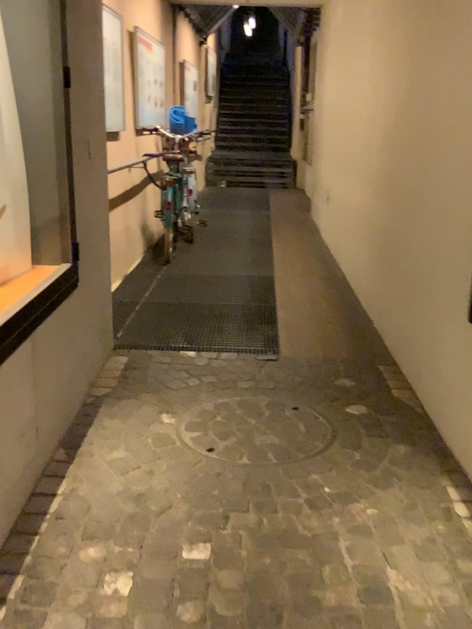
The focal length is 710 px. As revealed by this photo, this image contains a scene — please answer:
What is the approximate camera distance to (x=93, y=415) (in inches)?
121

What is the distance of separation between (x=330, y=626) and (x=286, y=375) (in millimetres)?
1838

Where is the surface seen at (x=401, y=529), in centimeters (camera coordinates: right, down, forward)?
(53, 69, 227)

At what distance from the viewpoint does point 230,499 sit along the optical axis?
2.42m

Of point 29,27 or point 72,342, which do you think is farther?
point 72,342

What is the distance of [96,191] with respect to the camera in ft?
10.0

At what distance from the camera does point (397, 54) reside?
405 cm

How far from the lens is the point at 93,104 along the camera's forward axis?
2.86m

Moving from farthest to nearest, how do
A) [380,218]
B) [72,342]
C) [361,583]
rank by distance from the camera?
[380,218], [72,342], [361,583]

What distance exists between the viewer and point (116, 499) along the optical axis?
2.41m

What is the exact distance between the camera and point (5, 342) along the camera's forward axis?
2.02 m

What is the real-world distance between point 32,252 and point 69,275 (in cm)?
21

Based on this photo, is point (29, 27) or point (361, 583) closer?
point (361, 583)

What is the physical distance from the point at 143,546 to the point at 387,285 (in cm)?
252

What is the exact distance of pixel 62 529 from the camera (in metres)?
2.22

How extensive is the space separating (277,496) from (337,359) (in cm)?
151

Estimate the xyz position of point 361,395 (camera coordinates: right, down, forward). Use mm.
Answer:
(592, 385, 3365)

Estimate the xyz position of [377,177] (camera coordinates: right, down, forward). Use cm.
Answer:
(91, -87, 455)

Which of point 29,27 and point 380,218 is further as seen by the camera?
point 380,218

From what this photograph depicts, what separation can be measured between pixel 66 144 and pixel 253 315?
79.7 inches

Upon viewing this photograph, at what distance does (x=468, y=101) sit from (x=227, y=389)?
5.41 ft

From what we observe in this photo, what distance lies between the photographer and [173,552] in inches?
83.4

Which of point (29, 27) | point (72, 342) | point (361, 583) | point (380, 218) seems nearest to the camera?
point (361, 583)
